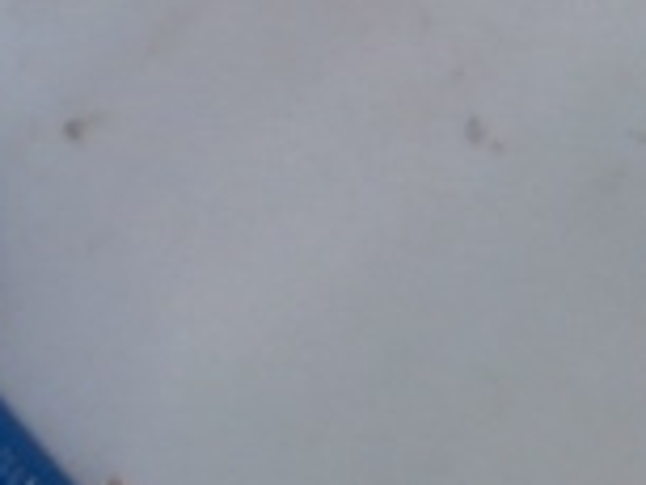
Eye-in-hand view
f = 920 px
Q1. Depth of the point at (597, 326) from the viewer (cm)? Round it. Number only.
A1. 35

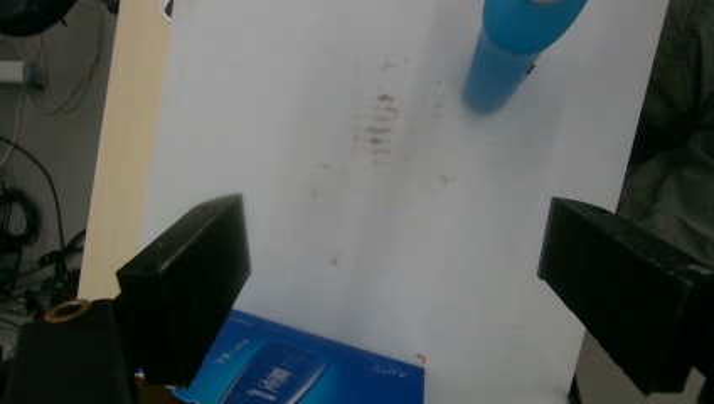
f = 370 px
Q2. Depth of the point at (290, 340) from the viewer (cm)? Round it. Number only.
A2. 37

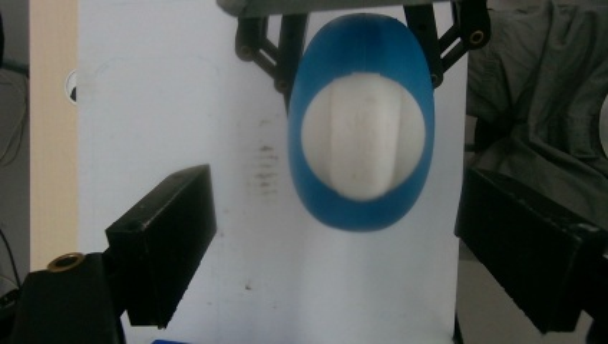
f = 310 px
Q3. Depth of the point at (329, 72) from the viewer (cm)? Round it. Number only.
A3. 10

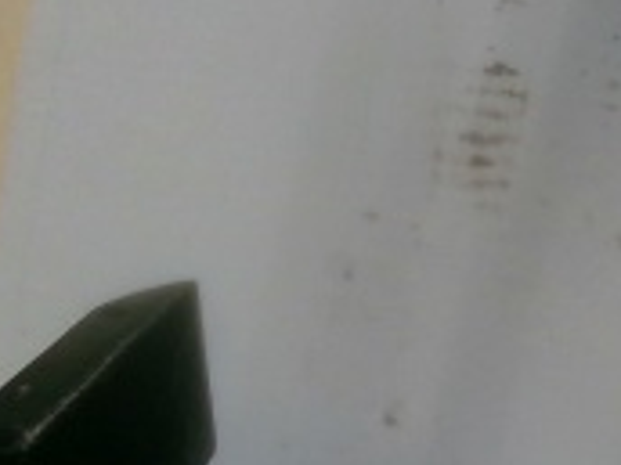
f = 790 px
Q4. Depth of the point at (149, 164) from the viewer (cm)? Round it. Number only.
A4. 44

